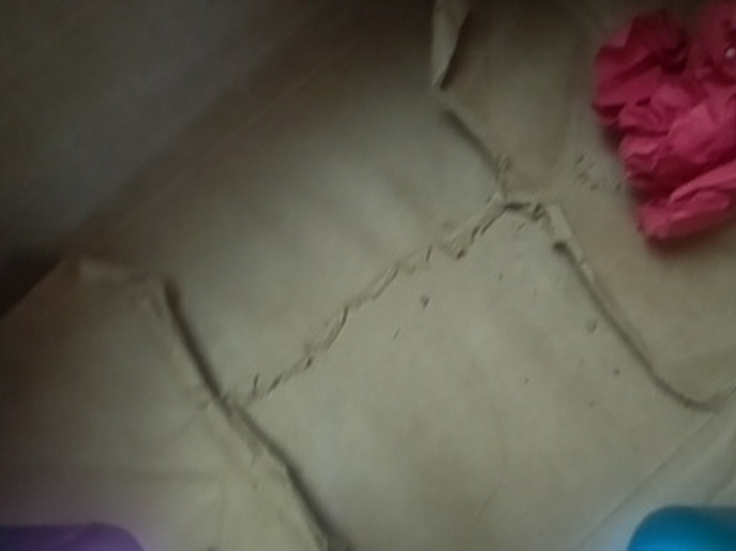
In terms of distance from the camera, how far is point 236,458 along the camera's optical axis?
0.185 metres

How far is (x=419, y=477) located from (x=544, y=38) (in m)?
0.144

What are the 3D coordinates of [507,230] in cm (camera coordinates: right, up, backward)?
(4.4, 1.4, -19.8)

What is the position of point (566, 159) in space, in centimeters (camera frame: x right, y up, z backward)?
(6.2, 3.7, -19.7)

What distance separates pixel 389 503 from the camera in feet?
0.588

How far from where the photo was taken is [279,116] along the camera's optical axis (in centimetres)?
20.4

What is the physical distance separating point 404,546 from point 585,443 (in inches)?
2.46

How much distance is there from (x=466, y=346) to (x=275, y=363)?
2.35 inches

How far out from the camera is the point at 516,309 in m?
0.192

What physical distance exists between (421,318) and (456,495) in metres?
0.055

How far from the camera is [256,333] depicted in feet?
0.641

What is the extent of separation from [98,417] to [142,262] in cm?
5.2

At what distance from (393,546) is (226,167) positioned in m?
0.130

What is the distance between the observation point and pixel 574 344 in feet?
0.616

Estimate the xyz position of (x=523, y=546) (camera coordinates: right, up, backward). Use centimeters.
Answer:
(4.6, -7.9, -17.3)

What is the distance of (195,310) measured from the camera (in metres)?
0.198

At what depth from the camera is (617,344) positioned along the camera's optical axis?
18.7cm

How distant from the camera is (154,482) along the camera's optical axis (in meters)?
0.185
